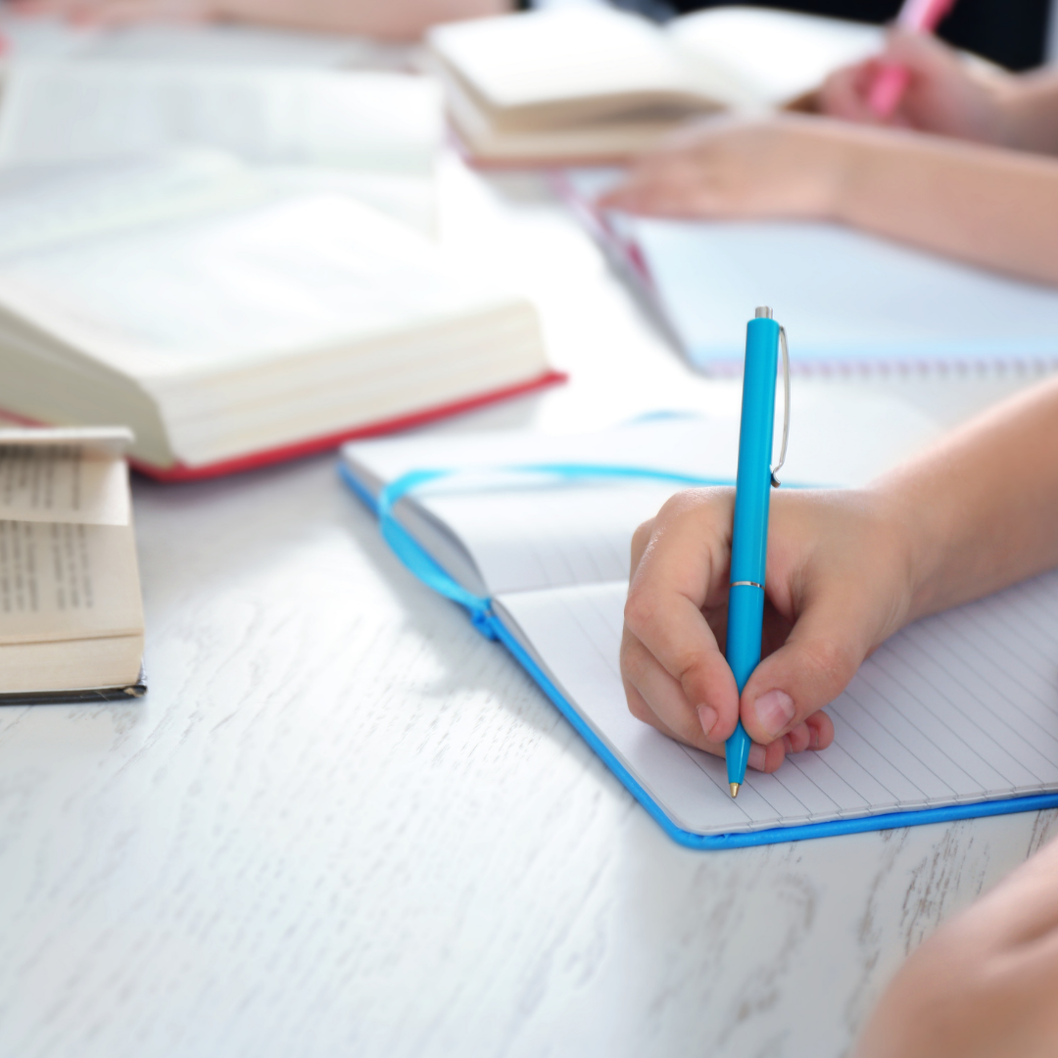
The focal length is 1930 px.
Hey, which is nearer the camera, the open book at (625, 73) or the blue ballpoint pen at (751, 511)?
the blue ballpoint pen
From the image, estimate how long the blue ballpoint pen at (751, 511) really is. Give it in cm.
12.4 centimetres
